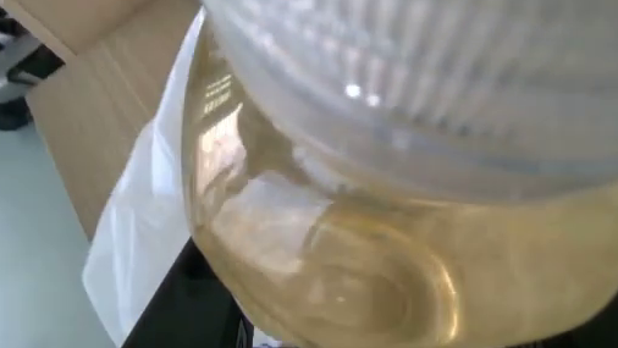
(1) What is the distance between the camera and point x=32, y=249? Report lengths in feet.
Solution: 4.7 feet
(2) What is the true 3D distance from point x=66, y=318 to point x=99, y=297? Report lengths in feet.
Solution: 3.9 feet
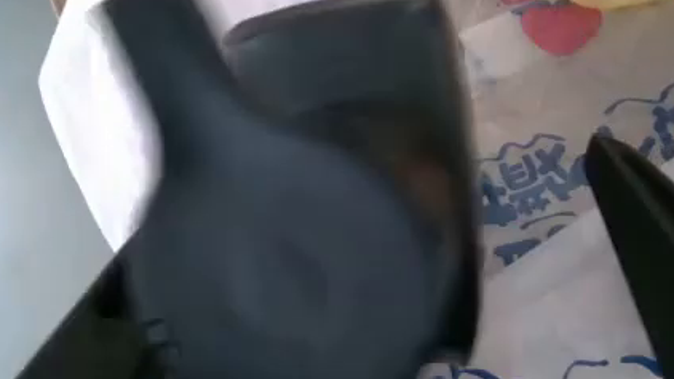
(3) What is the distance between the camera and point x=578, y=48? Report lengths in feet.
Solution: 0.6 feet
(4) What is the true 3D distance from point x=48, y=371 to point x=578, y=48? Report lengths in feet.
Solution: 0.6 feet
